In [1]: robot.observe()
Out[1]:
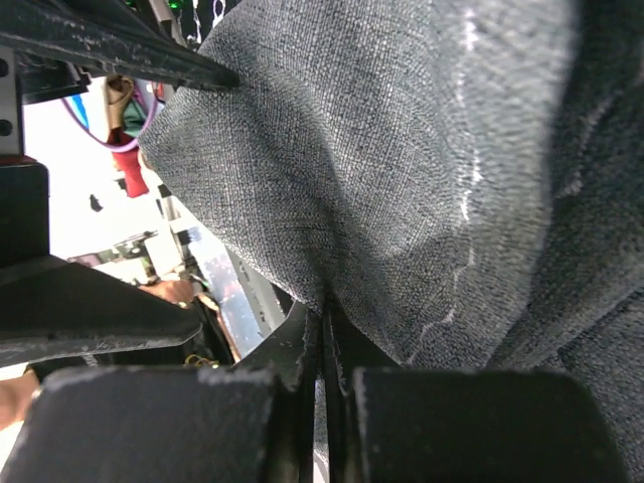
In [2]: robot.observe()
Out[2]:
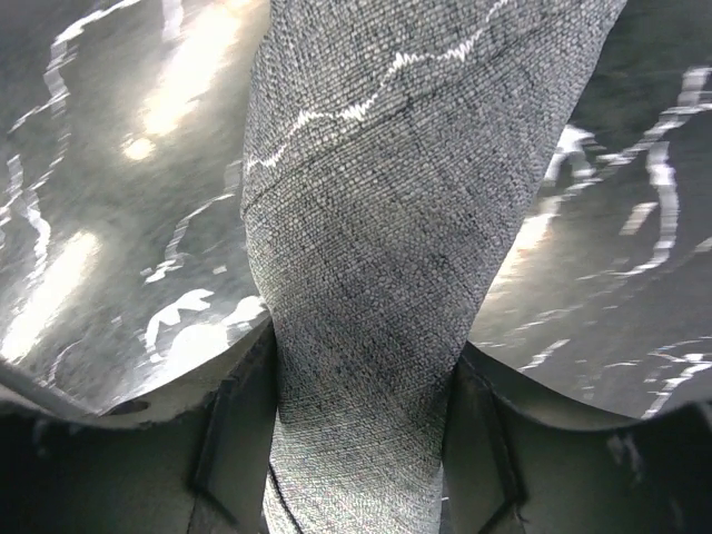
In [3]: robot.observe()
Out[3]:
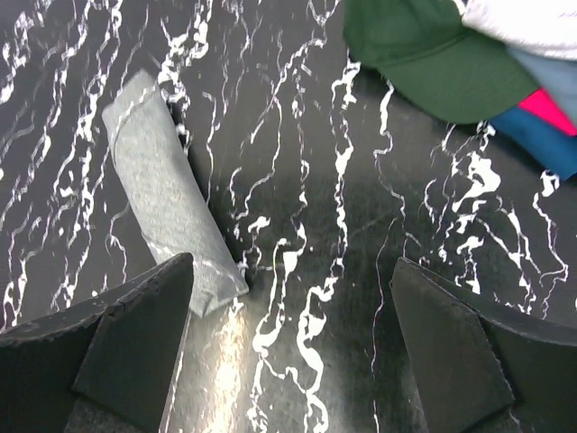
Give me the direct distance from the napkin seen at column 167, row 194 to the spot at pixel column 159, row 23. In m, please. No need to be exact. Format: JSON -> {"estimate_m": 0.27}
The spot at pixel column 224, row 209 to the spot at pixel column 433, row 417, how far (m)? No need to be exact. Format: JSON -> {"estimate_m": 0.28}
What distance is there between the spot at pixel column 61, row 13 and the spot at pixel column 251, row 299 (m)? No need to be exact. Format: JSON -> {"estimate_m": 0.50}
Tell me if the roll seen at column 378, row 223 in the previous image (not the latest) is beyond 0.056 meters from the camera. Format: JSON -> {"estimate": true}
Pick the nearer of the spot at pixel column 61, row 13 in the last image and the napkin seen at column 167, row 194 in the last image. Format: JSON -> {"estimate": "napkin seen at column 167, row 194 in the last image"}
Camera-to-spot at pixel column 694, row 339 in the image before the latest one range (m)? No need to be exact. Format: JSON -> {"estimate_m": 0.15}
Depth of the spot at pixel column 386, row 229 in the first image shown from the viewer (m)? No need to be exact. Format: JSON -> {"estimate_m": 0.11}
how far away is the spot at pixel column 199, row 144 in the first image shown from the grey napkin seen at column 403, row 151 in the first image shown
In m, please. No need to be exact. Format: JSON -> {"estimate_m": 0.06}
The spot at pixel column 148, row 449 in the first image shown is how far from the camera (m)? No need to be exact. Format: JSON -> {"estimate_m": 0.03}
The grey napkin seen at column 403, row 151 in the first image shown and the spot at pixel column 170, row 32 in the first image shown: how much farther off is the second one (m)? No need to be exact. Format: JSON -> {"estimate_m": 0.22}
